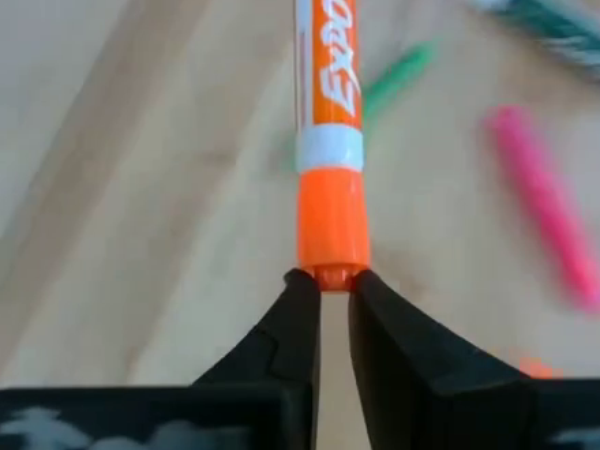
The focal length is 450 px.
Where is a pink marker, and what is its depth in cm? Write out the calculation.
Pixel: (524, 158)
Endpoints: (499, 107), (598, 312)
Size in the image = √((598 - 499)² + (312 - 107)²) = 228 px
Physical size ≈ 8.8 cm
Depth = focal length · physical size / size in the image = 450 · 8.8 / 228 = 17.4 cm
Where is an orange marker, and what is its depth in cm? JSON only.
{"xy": [330, 157], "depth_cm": 10.0}
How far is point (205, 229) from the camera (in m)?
0.173
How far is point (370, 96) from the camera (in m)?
0.188
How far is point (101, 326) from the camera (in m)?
0.161
